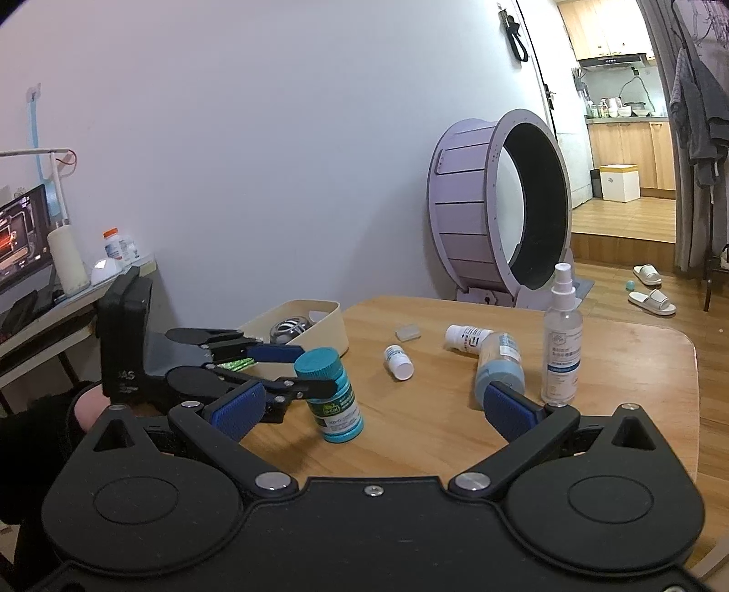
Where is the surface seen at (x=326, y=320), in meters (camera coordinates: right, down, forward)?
(-0.063, 0.024, 0.452)

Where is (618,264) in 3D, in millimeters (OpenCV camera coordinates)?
(1463, -228, 1640)

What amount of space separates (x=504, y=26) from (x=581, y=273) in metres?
1.707

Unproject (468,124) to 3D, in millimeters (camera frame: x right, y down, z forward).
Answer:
(401, -757, 1261)

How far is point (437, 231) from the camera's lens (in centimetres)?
127.5

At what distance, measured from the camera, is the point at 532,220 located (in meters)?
1.632

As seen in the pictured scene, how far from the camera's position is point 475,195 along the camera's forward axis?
1.084 m

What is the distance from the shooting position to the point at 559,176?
1423 millimetres

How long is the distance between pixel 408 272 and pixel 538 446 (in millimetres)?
1348

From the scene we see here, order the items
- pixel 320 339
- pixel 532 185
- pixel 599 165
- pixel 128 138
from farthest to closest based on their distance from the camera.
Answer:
pixel 599 165 > pixel 532 185 > pixel 128 138 > pixel 320 339

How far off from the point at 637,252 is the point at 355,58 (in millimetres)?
1782

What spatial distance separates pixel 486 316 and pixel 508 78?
1.932 m

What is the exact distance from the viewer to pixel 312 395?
26.8 cm

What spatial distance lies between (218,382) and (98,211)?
34.02 inches

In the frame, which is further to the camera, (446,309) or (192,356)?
(446,309)

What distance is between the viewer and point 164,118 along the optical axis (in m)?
0.743

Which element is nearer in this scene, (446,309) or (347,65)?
(446,309)

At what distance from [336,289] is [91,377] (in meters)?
0.900

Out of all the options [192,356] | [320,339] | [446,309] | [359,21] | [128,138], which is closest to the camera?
[192,356]

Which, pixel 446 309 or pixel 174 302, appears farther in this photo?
pixel 174 302

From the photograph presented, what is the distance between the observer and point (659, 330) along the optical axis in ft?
1.061

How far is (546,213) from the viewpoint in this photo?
1.568 metres

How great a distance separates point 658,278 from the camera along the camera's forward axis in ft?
4.218
